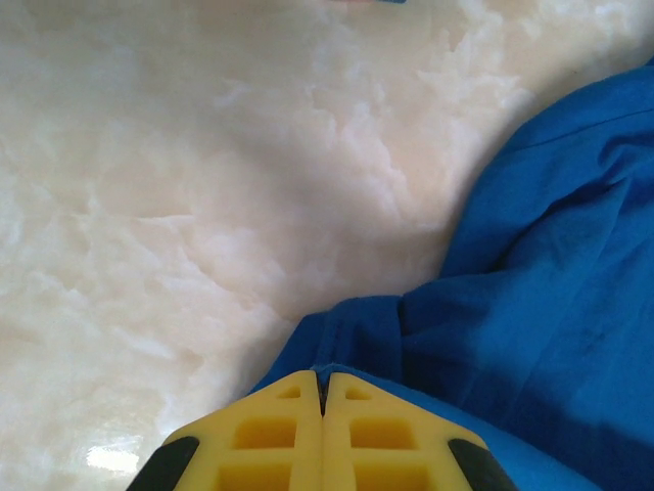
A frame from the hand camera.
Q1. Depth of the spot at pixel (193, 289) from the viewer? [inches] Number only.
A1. 7.4

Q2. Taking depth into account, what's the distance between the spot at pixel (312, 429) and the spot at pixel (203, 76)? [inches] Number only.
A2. 6.6

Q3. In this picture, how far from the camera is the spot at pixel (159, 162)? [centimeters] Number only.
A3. 18.1

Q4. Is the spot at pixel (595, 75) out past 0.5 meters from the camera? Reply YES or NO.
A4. NO

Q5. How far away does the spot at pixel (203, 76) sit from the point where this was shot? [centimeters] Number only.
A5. 18.2

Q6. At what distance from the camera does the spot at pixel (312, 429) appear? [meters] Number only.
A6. 0.067

